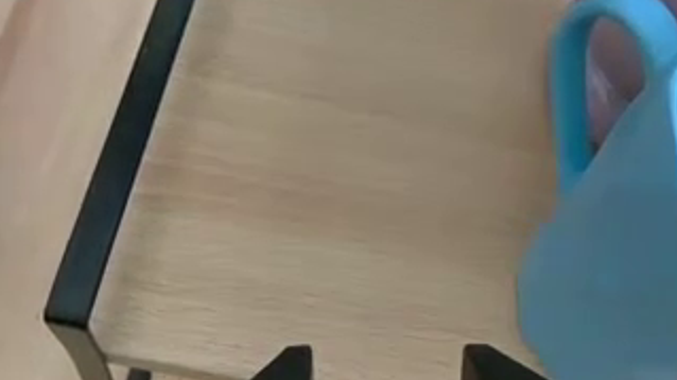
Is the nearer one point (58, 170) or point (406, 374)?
point (406, 374)

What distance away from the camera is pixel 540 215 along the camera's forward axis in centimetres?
24.8

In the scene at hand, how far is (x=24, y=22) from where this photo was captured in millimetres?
424

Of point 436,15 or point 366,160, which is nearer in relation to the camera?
point 366,160

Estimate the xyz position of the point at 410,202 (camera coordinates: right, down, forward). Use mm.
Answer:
(25, 5, 240)

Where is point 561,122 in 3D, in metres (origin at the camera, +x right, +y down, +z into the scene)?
(0.068, -0.020, 0.214)

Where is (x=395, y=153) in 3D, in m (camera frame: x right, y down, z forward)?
(0.020, -0.012, 0.249)

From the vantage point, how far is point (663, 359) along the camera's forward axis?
0.171 m

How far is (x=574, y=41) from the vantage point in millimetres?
198

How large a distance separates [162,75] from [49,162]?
20.5cm

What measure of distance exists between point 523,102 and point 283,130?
3.77 inches

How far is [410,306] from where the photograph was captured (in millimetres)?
222

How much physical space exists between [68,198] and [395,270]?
222mm

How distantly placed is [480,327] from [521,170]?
0.213ft

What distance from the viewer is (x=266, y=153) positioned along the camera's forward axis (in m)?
0.238

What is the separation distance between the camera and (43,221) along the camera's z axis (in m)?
0.364

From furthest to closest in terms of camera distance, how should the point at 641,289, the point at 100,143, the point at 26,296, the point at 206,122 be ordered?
1. the point at 100,143
2. the point at 26,296
3. the point at 206,122
4. the point at 641,289

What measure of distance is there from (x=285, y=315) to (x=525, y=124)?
0.122 m

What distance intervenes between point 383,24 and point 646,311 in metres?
0.157

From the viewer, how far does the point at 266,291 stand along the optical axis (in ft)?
0.704

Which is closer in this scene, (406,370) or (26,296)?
(406,370)

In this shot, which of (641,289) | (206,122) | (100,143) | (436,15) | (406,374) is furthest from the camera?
(100,143)

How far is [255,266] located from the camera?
0.218 m
